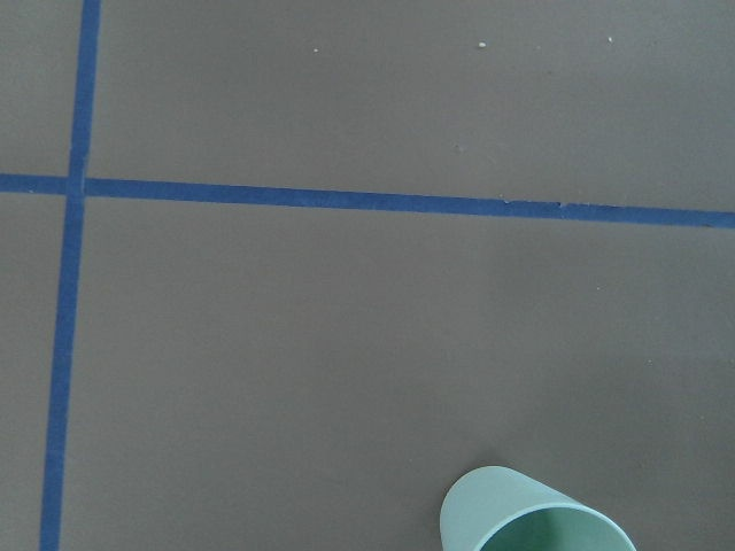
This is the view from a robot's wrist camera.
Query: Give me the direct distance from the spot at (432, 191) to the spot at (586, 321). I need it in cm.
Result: My estimate is 11.4 cm.
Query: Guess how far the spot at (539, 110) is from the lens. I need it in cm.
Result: Maybe 30.6 cm.
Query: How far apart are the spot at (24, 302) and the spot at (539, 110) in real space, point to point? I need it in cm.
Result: roughly 30.2 cm
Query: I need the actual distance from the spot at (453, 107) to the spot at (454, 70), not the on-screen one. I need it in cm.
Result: Looks like 2.1 cm.
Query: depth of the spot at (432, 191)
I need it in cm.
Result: 30.0 cm.
